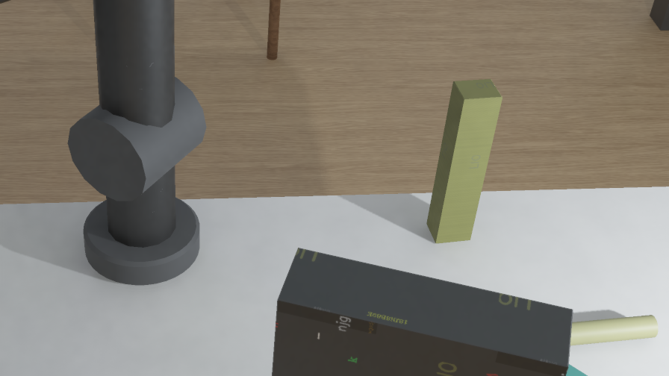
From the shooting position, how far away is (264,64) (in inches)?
108.25

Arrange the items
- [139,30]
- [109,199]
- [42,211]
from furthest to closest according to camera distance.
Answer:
1. [42,211]
2. [109,199]
3. [139,30]

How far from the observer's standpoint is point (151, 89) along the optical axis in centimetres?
101.1

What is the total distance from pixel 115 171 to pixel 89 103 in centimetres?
155.7

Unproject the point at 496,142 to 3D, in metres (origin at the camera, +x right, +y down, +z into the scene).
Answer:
(0.398, -0.112, 2.569)

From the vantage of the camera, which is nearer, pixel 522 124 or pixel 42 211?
pixel 42 211

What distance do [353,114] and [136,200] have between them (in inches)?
60.98

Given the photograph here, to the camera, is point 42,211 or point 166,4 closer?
point 166,4

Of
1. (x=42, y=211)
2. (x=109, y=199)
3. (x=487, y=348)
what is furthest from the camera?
(x=42, y=211)

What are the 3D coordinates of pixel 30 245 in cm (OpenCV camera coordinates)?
(-33.9, 6.5, 117.2)

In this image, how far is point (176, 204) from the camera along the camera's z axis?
3.916ft

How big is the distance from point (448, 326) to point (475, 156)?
456 millimetres

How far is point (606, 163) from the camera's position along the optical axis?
8.330 feet

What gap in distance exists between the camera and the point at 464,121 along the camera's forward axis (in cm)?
112.2

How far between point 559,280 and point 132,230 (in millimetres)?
484

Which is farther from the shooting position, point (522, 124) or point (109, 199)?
point (522, 124)

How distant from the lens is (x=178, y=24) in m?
2.866

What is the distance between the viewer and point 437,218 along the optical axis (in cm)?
121.6

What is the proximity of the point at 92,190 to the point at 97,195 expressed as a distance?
2.1cm

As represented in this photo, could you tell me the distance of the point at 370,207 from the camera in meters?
1.275

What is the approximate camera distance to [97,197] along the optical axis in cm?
228.2

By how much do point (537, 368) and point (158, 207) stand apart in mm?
520

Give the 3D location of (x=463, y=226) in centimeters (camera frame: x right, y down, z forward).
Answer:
(15.0, 4.5, 122.4)
